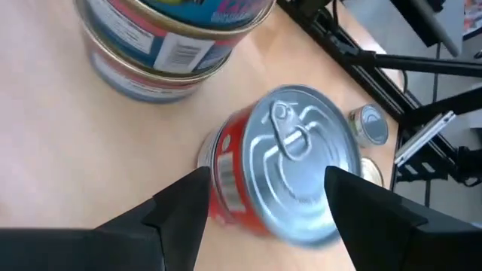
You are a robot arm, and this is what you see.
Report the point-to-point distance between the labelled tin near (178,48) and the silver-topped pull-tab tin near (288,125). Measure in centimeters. 6.3 cm
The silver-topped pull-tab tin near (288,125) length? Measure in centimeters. 3.1 cm
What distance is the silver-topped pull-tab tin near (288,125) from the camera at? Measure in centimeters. 12.4 cm
